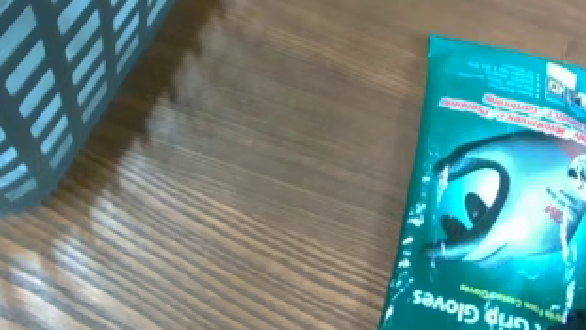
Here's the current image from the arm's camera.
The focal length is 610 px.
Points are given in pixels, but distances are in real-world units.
- the point at <255, 42> → the point at <16, 44> length: 0.224 m.
- the point at <255, 42> camera distance: 0.426 m.
- 3D distance between the point at <577, 247> and the point at <513, 63>: 0.126 m.
